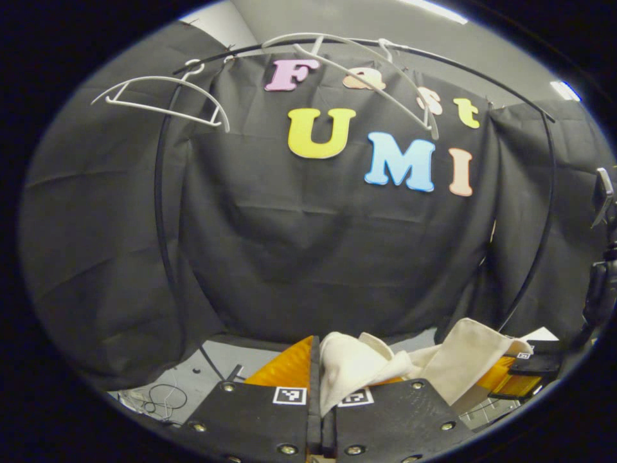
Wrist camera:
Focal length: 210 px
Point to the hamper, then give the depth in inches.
no hamper in view
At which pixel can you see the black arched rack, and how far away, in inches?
(x=158, y=213), 15.0 in
